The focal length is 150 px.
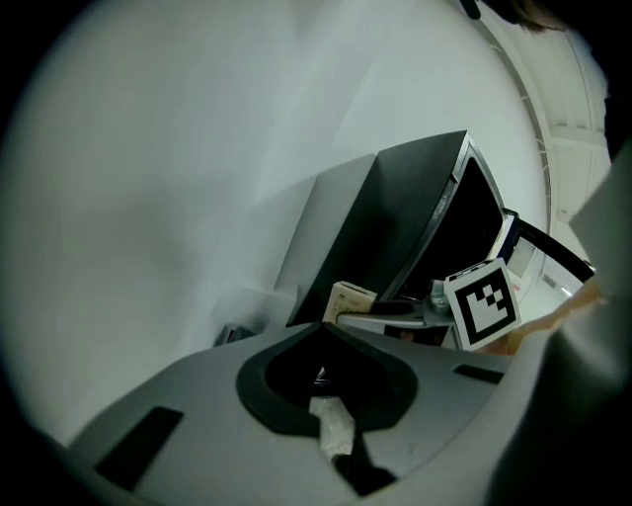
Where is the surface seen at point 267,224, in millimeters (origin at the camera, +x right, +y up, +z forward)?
(-170, 81, 467)

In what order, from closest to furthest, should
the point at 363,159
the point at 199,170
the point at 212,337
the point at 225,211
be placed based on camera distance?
the point at 199,170
the point at 225,211
the point at 212,337
the point at 363,159

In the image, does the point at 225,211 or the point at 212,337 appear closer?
the point at 225,211

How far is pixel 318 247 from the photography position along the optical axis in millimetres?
608

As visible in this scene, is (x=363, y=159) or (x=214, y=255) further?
(x=363, y=159)

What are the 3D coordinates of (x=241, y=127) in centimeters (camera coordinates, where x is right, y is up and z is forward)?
(-12.6, 19.8, 18.6)

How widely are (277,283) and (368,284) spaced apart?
0.424m

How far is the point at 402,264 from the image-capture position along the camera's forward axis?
26.0 centimetres

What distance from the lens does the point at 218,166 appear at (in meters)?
0.180

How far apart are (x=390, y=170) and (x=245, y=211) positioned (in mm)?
436

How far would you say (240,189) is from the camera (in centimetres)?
29.4

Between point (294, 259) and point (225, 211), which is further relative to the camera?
point (294, 259)

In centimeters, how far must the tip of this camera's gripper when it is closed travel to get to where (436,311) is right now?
11.5

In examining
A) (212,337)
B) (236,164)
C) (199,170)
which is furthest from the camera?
(212,337)

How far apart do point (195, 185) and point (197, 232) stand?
0.078m

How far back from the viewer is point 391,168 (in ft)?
1.235

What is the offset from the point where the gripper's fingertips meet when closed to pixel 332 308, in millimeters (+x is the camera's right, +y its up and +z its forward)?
(10, -29, 87)

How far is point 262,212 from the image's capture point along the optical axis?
1.471ft

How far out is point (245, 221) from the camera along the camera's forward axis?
0.428m

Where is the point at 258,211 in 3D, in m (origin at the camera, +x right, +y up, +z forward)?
(-0.193, 0.120, 0.444)

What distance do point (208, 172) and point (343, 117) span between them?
0.423m

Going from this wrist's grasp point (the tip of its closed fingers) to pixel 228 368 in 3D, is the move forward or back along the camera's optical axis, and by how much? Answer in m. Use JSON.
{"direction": "back", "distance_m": 0.061}

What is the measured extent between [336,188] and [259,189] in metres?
0.269

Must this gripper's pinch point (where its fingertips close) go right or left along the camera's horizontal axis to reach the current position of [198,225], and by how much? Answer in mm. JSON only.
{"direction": "left", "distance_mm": 189}

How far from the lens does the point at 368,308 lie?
6.93 inches

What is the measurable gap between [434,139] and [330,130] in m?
0.285

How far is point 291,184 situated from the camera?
0.427 metres
